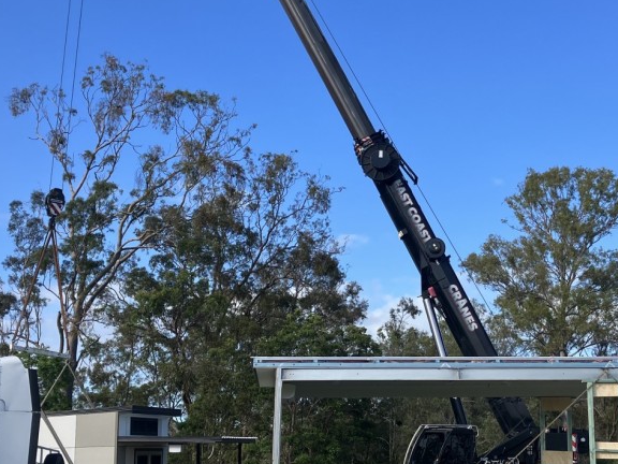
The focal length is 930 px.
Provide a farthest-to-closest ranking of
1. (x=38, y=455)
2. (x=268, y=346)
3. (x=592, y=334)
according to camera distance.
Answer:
(x=592, y=334) → (x=268, y=346) → (x=38, y=455)

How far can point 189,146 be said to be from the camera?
4685cm

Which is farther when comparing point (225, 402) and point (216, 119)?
point (216, 119)

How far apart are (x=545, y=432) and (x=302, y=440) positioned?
57.0 ft

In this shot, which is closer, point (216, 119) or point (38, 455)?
point (38, 455)

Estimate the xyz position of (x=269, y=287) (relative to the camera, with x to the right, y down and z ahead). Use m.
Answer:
(-1.97, 2.81, 47.42)

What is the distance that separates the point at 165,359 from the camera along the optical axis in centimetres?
4267

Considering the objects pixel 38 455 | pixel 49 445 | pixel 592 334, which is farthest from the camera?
pixel 592 334

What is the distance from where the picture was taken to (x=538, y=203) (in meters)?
47.8

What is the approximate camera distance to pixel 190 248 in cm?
4477

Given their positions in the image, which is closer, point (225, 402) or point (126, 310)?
point (225, 402)

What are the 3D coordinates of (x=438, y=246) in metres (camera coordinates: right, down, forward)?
(2.96, 0.33, 21.02)

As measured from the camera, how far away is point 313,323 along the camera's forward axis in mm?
36503

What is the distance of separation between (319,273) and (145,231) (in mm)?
9036

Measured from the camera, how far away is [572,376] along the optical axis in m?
15.5

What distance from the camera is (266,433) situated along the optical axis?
123ft

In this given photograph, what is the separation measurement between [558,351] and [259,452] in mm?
16008

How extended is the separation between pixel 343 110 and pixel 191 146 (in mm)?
25957

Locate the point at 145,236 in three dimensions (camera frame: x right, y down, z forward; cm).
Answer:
(-812, 23, 4678)

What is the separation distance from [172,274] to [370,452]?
1284 centimetres

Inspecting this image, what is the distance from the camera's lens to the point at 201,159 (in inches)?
1831

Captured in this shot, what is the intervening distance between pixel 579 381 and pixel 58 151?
36321mm

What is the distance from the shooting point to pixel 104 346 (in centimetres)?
4627
